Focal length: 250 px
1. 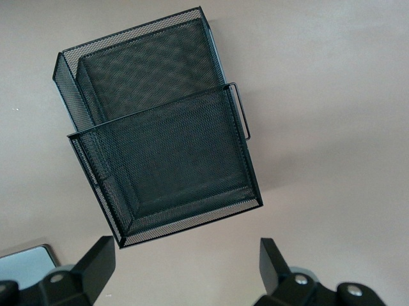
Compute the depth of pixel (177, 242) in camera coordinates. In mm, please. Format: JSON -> {"answer_mm": 574}
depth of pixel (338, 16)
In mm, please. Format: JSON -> {"answer_mm": 475}
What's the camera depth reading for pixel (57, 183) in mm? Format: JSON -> {"answer_mm": 529}
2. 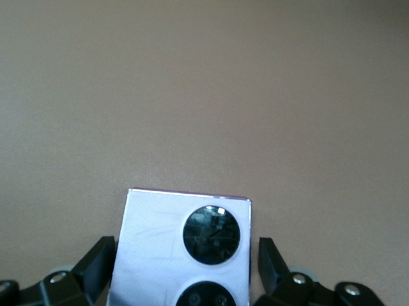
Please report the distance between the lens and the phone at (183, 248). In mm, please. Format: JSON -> {"answer_mm": 139}
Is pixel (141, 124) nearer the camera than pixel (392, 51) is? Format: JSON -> {"answer": true}
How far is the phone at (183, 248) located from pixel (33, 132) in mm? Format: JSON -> {"answer_mm": 140}
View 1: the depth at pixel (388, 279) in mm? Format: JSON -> {"answer_mm": 620}
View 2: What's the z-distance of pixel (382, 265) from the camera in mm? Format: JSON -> {"answer_mm": 155}
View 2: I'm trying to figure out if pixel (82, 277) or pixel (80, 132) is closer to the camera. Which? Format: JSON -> {"answer": "pixel (82, 277)"}
